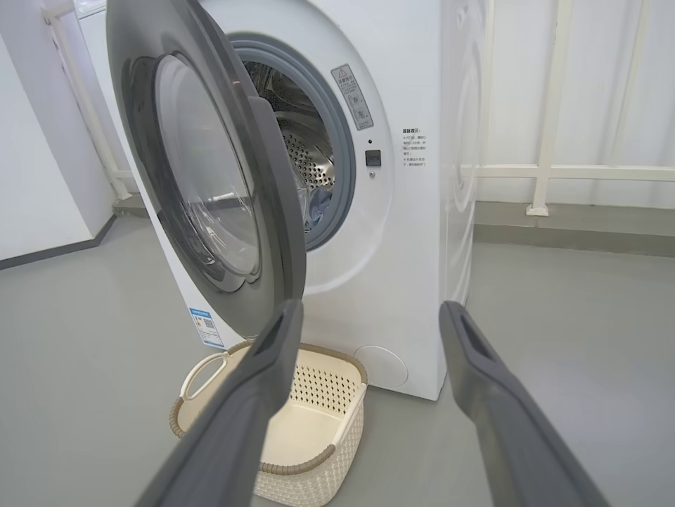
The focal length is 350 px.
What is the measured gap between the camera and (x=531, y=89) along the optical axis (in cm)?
99.7

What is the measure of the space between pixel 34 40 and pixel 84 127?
0.379 meters

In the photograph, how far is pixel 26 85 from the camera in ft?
4.425

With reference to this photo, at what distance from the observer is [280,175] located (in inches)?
11.99

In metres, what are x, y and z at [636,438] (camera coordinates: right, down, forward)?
(0.478, 0.296, 0.510)

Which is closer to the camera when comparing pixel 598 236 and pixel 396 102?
pixel 396 102

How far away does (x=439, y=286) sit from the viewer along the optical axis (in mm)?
496

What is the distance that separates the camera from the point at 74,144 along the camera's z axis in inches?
62.24

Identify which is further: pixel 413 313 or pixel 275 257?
pixel 413 313

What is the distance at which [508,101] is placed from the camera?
40.87 inches

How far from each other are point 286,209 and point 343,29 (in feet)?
0.772

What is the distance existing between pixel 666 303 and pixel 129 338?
1.396 meters

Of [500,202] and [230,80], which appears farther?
[500,202]

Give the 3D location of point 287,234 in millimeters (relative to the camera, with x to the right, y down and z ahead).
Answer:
(-46, -17, 326)

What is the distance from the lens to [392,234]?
48.7cm

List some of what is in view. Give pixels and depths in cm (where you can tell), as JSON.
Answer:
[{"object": "white railing", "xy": [543, 169], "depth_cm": 103.6}, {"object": "door", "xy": [213, 161]}, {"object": "basket", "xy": [325, 387], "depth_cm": 63.2}]

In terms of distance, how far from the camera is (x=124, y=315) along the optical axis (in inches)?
42.48

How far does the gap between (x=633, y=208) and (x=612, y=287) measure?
437 mm
